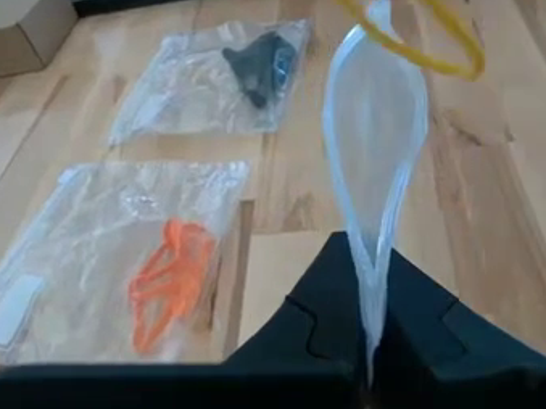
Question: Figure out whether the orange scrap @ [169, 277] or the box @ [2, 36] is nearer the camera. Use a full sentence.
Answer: Of the box @ [2, 36] and the orange scrap @ [169, 277], the lower depth value goes to the orange scrap.

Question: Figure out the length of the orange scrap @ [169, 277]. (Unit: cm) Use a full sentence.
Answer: The object referred to as the orange scrap @ [169, 277] is roughly 8 centimetres long.

